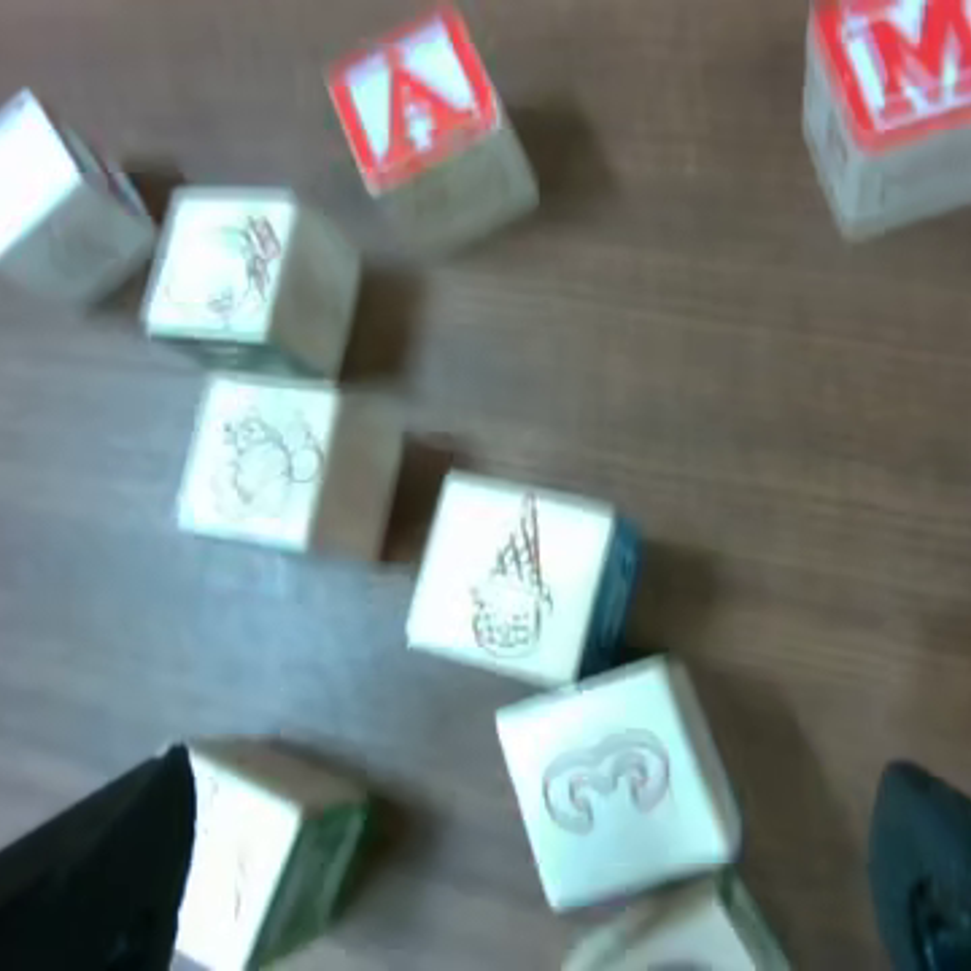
Query: In image coordinates, is the green-faced cube at 284,813 located right or left of the pale cube at 632,821?
A. right B. left
Result: B
Query: Should the gripper go up or down in the frame to approach the green-faced cube at 284,813?
A. down B. up
Result: A
Query: So the gripper's too far from the pale cube at 632,821 — which way should it move in the image, up or down?
A. down B. up
Result: A
